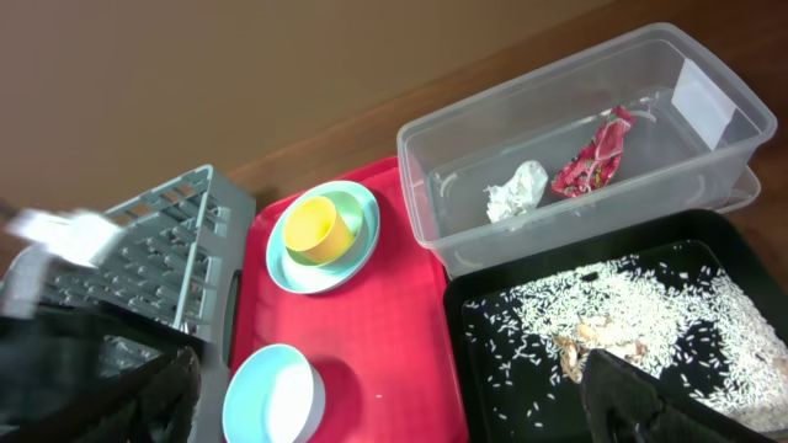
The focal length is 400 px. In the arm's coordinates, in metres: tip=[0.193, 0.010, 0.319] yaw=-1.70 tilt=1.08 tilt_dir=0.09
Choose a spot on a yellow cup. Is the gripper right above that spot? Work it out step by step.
Yellow cup: at (318, 235)
Where the gripper would land: below the image
Gap right in the image ≈ -0.194 m
Gap up in the image ≈ 0.230 m
Image right, in the arm's axes = (cos(yaw), sin(yaw)) = (cos(-1.70), sin(-1.70)) = (-0.129, -0.992)
Image up, in the arm's axes = (-sin(yaw), cos(yaw)) = (0.992, -0.129)
Move = gap right × image right + gap up × image up = -0.194 × (-0.129, -0.992) + 0.230 × (0.992, -0.129) = (0.253, 0.163) m
New position = tip + move = (0.193, 0.010) + (0.253, 0.163) = (0.446, 0.173) m
Length of the move = √(0.253² + 0.163²) = 0.301 m
Lined up (within 0.02 m)? 0.301 ≥ 0.02, so no
